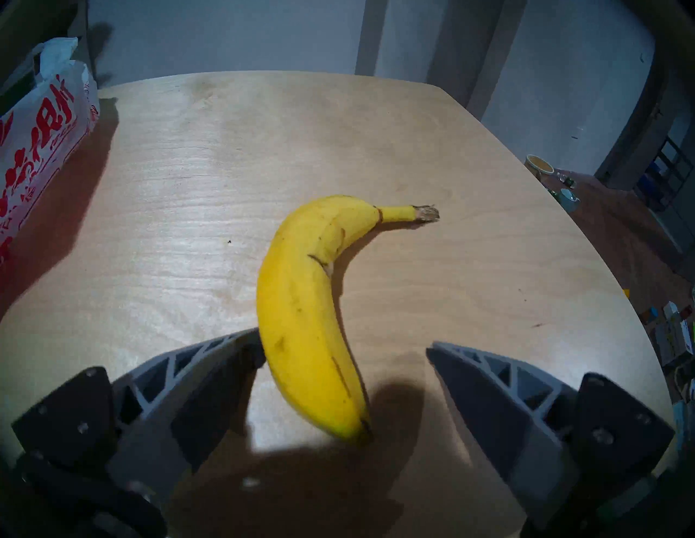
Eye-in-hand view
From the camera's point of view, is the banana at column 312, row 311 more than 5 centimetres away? yes
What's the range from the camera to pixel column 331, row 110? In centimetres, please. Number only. 27.0
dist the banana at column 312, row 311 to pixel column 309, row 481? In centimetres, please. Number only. 6.2
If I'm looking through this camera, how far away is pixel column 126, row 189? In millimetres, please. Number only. 163
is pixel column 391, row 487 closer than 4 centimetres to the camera no
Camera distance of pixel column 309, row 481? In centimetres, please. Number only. 8.6
